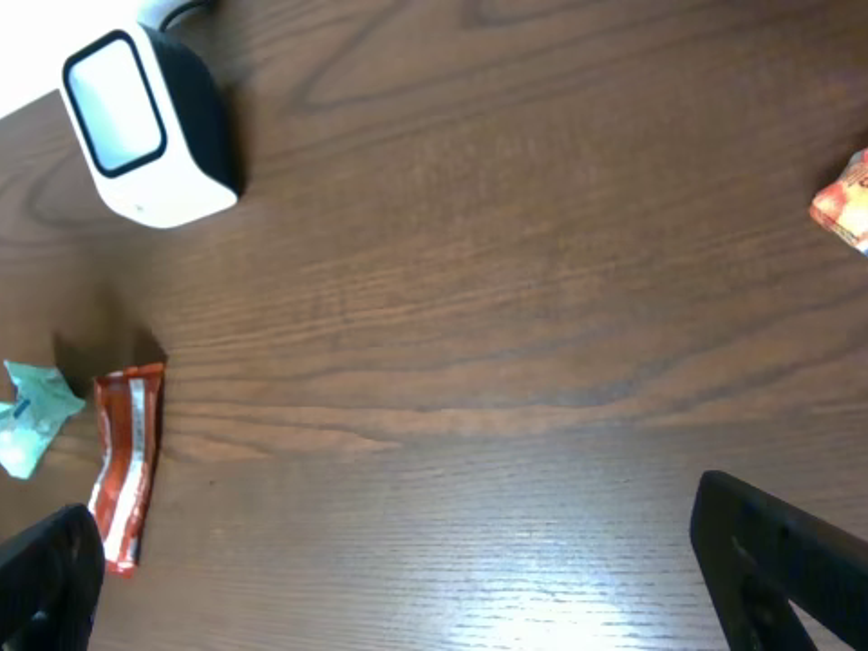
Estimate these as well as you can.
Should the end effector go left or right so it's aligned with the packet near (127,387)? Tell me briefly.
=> Left!
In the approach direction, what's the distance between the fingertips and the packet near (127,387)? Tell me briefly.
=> 34.2 cm or so.
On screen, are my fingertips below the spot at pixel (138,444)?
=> Yes.
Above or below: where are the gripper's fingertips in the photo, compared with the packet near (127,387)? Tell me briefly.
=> The gripper's fingertips appear below the packet near (127,387) in the photo.
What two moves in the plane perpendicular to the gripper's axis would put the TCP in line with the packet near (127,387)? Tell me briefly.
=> Move 20.8 cm left and 17.7 cm down.
